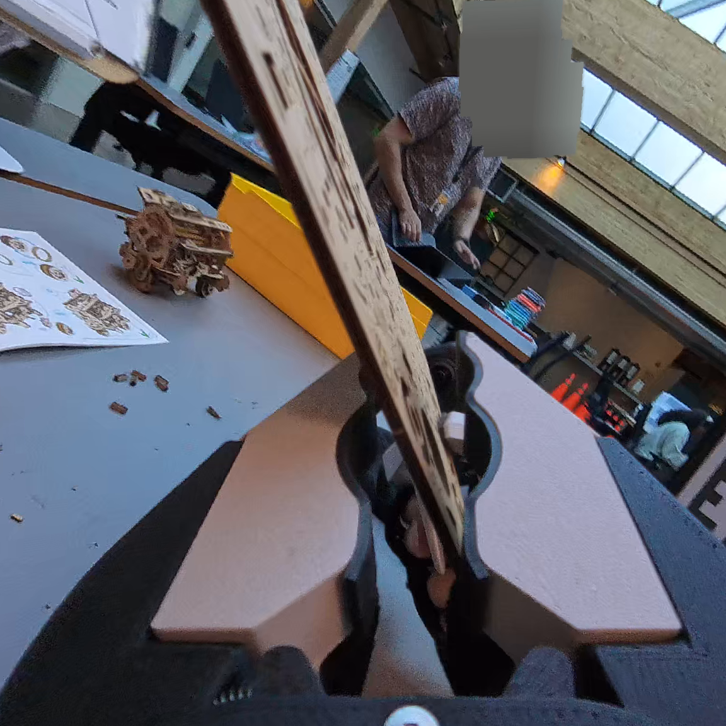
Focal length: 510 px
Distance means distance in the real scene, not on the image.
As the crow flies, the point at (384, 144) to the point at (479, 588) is 88 inches.
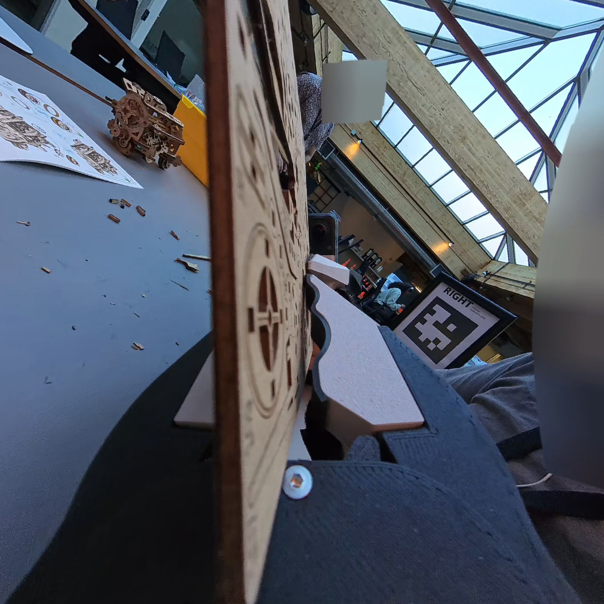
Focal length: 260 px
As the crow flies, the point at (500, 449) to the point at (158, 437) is 11 inches.
